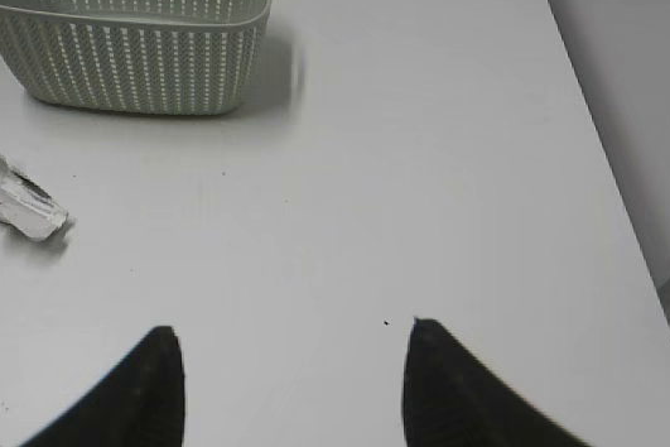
How far should the hand move laterally to line up with the waste paper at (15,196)? Report lengths in cm.
Looks like 18.2 cm left.

Right or left: which way to slide the gripper toward the basket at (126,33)?
From what I can see, left.

How far off is the basket from whoever took this picture? Report lengths in cm.
41.0 cm from the camera.

